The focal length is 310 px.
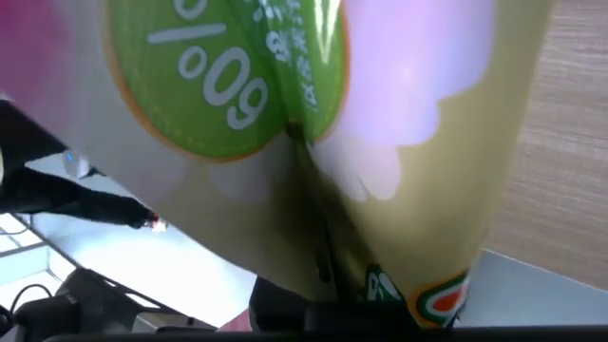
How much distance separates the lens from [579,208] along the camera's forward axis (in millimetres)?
283

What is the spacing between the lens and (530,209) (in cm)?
30.1

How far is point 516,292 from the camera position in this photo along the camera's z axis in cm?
31.7

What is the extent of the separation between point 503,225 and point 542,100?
12.6 cm

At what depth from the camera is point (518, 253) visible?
12.16 inches

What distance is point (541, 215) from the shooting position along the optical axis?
0.973 feet

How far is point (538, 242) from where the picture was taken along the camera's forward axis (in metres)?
0.300

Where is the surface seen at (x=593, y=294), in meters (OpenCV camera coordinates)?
(0.269, 0.117, 0.285)

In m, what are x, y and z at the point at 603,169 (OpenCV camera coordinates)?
(0.267, 0.000, 0.273)

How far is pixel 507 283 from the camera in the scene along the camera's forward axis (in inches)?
12.54

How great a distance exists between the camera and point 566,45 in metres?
0.278

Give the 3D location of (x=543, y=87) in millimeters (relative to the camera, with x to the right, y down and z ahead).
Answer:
(225, -76, 288)

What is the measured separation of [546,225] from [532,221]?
1.2 centimetres

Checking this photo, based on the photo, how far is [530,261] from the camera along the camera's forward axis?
1.000 feet

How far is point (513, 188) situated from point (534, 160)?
0.107 ft

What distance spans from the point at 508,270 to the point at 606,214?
0.315 ft

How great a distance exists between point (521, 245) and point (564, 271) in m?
0.040

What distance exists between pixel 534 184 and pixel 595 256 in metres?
0.080
